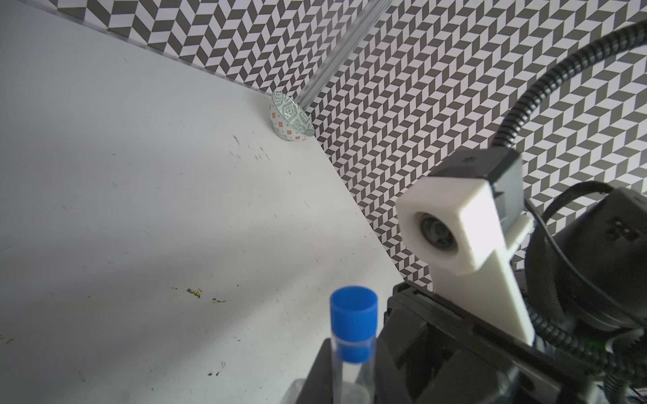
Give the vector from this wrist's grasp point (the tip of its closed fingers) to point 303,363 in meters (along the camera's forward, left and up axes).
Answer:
(0.202, 0.047, -0.135)

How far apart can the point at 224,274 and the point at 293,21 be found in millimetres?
541

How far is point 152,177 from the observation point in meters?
0.274

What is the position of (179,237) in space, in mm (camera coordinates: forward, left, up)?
(263, 185, -27)

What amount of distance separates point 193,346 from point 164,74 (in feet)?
1.284

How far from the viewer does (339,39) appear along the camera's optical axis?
651mm

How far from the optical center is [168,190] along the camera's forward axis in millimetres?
281

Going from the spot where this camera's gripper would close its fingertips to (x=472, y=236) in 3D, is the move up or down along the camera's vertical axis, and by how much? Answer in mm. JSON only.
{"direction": "up", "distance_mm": 42}

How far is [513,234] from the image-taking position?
0.329 feet

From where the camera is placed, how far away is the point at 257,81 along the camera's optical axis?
0.576m

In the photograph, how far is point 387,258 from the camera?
657 millimetres

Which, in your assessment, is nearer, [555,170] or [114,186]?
[114,186]

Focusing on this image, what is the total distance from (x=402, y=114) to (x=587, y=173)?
1.416 feet

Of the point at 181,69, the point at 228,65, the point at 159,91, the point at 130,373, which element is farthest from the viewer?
the point at 228,65

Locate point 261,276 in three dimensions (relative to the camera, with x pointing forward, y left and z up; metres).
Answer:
(0.317, 0.108, -0.084)

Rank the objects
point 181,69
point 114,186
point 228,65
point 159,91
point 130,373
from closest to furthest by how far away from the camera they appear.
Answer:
1. point 130,373
2. point 114,186
3. point 159,91
4. point 181,69
5. point 228,65

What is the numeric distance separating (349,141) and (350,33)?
280mm

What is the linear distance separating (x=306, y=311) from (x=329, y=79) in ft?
2.097

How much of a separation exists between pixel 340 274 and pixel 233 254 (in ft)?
0.726

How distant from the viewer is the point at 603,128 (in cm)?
47.5

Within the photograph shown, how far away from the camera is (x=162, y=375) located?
0.641ft

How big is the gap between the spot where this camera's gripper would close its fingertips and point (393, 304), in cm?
6.1

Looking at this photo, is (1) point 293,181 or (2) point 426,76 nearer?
(1) point 293,181

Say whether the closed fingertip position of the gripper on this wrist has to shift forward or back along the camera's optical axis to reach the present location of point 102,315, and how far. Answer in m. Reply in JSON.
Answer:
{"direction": "forward", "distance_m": 0.092}

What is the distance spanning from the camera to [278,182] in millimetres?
450

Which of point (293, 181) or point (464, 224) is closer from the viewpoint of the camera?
point (464, 224)

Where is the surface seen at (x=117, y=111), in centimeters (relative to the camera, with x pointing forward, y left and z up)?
(28.4, 27.9, 11.9)
